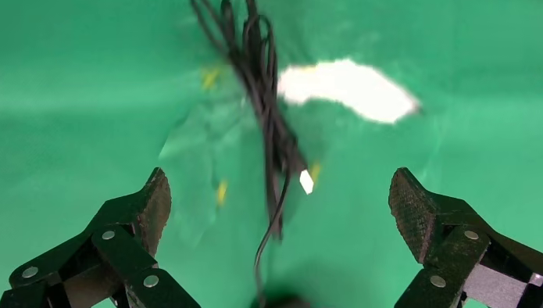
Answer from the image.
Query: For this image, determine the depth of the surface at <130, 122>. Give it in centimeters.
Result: around 20.3 centimetres
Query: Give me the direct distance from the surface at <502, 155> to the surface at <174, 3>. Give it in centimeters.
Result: around 24.3 centimetres
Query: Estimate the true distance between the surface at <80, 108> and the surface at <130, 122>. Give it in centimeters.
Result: around 3.0 centimetres
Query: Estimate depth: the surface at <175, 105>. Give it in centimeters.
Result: around 20.5 centimetres
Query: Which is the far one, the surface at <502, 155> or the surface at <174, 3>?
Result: the surface at <502, 155>
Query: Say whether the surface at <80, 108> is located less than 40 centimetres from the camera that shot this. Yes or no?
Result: yes
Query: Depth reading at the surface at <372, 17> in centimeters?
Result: around 21.5 centimetres
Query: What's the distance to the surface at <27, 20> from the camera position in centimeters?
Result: around 18.4 centimetres
